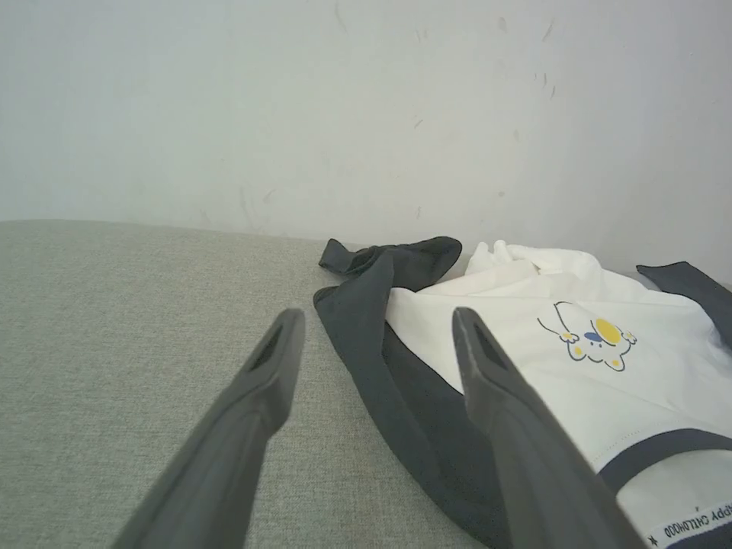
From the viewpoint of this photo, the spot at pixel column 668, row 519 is 7.0 inches away.
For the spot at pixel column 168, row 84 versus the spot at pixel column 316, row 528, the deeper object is the spot at pixel column 168, row 84.
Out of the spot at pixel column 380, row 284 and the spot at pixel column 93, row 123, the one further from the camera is the spot at pixel column 93, row 123.
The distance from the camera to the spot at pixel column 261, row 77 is 19.6 inches.
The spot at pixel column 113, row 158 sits 21.5 inches from the camera.
